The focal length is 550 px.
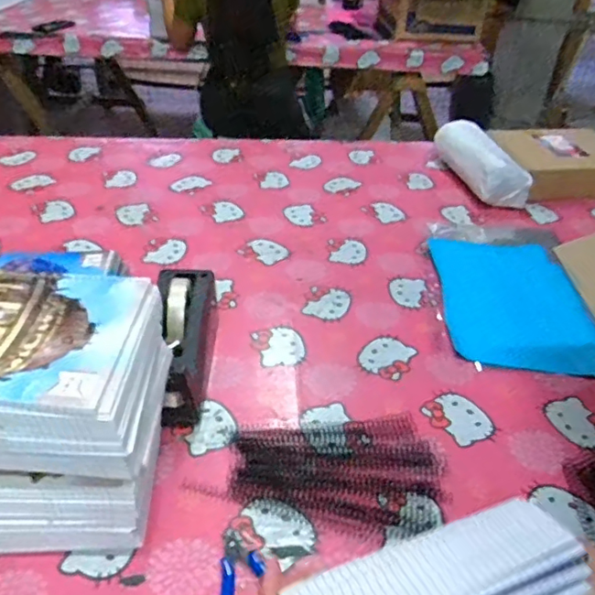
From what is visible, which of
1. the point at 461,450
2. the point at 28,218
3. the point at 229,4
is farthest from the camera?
the point at 229,4

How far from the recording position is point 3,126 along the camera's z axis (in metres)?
2.23

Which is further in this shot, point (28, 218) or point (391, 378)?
point (28, 218)

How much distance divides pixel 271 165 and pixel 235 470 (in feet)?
2.55

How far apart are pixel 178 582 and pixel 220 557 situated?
0.04 meters

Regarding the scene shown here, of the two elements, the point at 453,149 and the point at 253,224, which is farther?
the point at 453,149

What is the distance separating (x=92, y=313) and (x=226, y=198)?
0.68m

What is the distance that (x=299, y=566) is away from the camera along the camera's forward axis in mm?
545

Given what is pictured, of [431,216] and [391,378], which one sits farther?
[431,216]

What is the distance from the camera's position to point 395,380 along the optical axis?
2.435 ft

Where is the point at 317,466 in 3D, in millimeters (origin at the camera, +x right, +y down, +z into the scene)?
(22, 193, 625)

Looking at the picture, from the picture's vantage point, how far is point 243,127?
2000 mm

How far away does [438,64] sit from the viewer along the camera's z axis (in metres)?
2.04

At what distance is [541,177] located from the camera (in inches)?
45.59

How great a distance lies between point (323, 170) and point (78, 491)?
88.8cm

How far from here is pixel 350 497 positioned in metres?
0.60

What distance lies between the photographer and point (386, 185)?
1172 millimetres

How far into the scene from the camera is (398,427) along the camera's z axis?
0.67 meters

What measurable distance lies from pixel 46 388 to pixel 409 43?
1.98 metres

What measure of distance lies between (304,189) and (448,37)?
1.20 meters

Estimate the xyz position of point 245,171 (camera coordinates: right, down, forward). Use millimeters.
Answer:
(-113, -276, 1203)

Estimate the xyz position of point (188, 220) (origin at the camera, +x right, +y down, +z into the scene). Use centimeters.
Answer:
(-20.5, -14.5, 102.8)

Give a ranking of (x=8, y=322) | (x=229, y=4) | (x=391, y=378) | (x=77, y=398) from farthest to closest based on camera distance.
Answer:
(x=229, y=4) → (x=391, y=378) → (x=8, y=322) → (x=77, y=398)
